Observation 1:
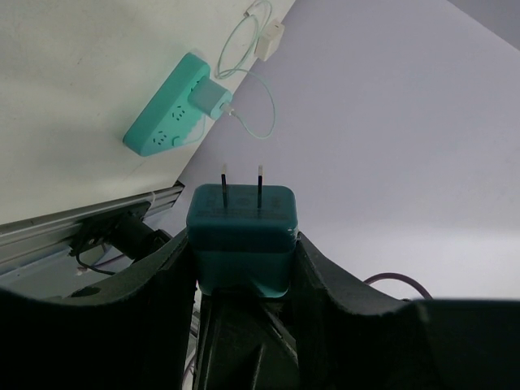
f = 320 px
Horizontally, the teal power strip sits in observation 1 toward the left.
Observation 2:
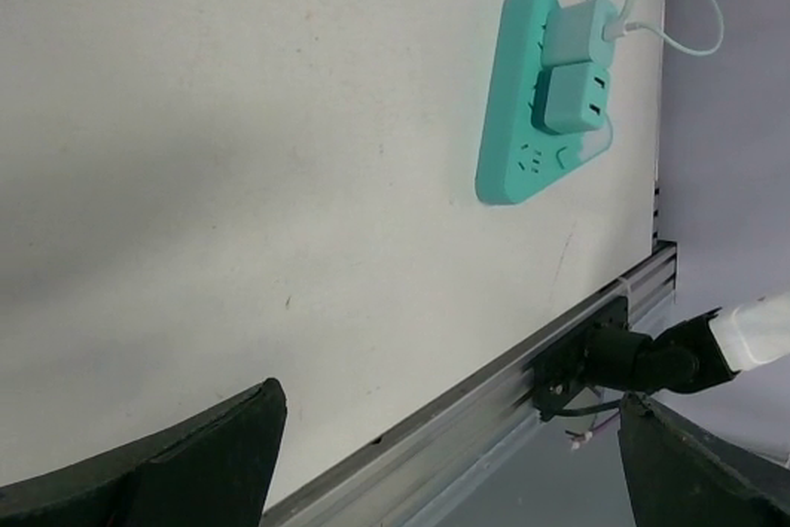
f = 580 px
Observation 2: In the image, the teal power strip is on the right.
